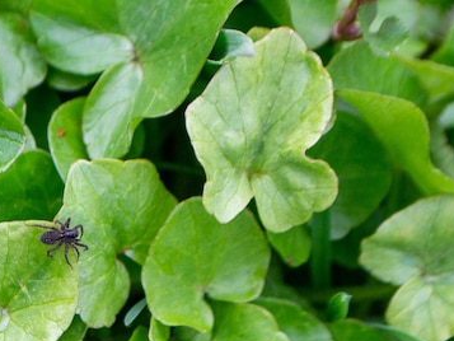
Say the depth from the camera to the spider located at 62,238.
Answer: 25.3 cm.
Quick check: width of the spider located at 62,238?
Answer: 1.0 cm.
